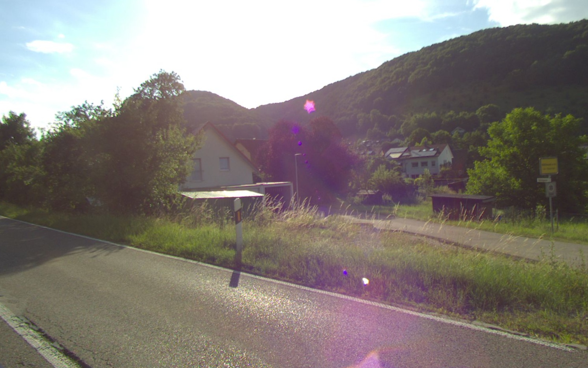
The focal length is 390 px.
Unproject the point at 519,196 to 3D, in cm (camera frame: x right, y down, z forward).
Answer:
(1724, 90, 2942)

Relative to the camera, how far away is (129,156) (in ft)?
50.0

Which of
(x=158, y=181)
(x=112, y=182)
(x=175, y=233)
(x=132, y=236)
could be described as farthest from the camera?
(x=158, y=181)

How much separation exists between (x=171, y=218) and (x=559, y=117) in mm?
32663

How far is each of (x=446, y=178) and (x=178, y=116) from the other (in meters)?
64.3

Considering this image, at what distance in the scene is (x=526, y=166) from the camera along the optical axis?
30678mm

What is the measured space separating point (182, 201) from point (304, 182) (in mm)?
29421

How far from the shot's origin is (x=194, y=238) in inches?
344

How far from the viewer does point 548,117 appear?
1217 inches

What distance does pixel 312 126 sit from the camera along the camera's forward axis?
4556cm

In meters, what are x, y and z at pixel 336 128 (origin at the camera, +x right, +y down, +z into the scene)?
(4.87, -6.16, 44.81)

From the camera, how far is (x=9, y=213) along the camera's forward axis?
2076 cm

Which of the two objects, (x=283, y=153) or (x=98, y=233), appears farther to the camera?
(x=283, y=153)

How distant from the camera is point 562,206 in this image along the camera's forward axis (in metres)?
29.5

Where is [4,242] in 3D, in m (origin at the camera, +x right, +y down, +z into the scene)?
(-7.47, 1.47, 10.49)

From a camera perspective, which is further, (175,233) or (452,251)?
(452,251)

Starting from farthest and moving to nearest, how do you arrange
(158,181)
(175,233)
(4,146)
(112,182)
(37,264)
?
(4,146) → (158,181) → (112,182) → (175,233) → (37,264)

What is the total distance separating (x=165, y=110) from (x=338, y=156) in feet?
78.8

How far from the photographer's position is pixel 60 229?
13323 millimetres

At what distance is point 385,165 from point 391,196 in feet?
36.0

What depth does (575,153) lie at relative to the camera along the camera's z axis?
28231 millimetres

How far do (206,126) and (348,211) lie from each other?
1556cm

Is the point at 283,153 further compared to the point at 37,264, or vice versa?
the point at 283,153
